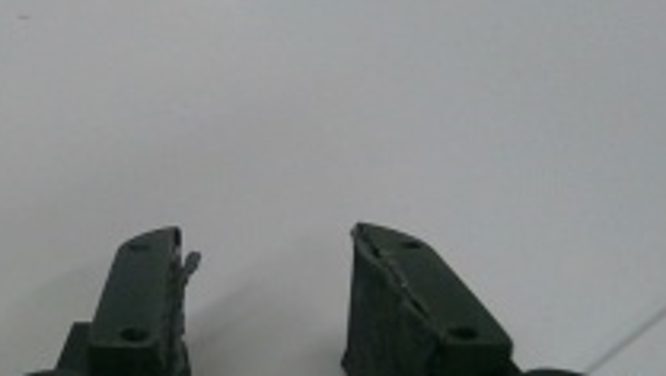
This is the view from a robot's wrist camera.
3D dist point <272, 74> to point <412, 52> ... 0.033 m.
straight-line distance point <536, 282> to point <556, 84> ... 0.056 m.
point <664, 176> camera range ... 0.149 m.
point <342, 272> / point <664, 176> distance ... 0.069 m.
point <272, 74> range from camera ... 0.156 m.
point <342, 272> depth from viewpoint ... 0.123 m.
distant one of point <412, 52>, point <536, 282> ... Point <412, 52>.
